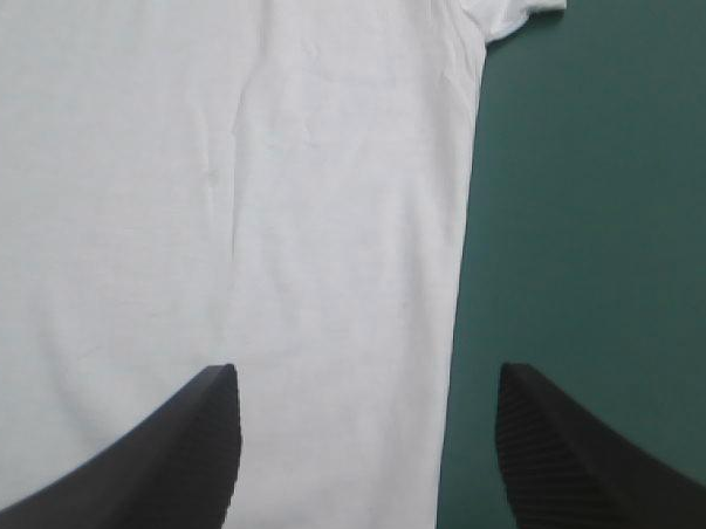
The left/right displacement of the sleeve seen at [500, 18] relative to the tool tip is 9cm to the right.
The left/right displacement of the T-shirt seen at [226, 180] relative to the tool tip is 8cm to the left.
The TCP, moving up or down in the tool frame to center on the sleeve seen at [500, 18], needs to go 8cm up.
Measured along the approach axis, the fingertips are short of the T-shirt seen at [226, 180] by 24cm.
